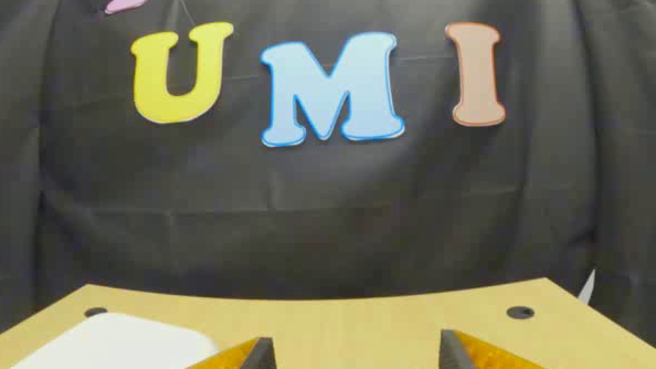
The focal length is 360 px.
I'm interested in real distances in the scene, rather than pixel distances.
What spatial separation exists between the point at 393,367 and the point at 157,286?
34.32 inches

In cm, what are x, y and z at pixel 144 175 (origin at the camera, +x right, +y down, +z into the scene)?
(-60.1, -3.1, 103.0)

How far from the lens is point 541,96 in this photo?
2.984ft

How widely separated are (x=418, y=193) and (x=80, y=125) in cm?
120.5

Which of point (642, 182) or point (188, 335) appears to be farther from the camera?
point (642, 182)

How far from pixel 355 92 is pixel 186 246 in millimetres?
742

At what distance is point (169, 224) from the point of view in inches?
40.49

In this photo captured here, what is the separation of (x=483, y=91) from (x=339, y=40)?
465 mm

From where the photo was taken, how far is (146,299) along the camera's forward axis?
0.726 meters

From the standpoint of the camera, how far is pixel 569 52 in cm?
87.2

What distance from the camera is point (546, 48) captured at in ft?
2.907

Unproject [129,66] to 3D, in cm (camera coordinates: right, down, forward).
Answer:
(-70.0, -45.4, 101.5)

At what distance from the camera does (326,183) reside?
99.5 centimetres

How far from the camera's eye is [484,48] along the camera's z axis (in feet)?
3.029

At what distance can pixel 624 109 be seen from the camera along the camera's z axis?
72.6 centimetres

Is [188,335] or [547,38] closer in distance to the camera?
[188,335]

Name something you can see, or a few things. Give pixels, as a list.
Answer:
- white suitcase (91,366)

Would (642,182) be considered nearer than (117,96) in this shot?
Yes
